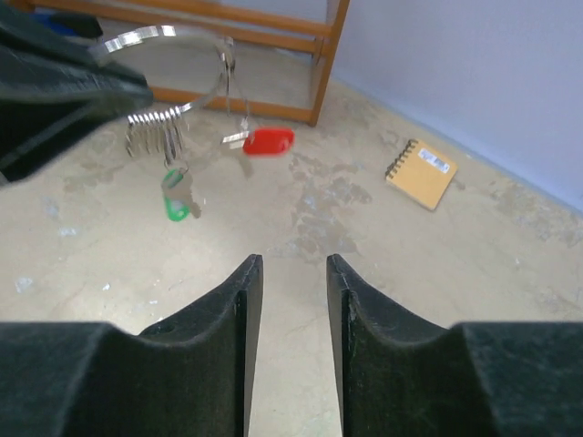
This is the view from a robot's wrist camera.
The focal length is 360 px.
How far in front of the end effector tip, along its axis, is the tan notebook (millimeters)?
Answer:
310 mm
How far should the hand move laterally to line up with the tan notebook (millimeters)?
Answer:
187 mm to the right
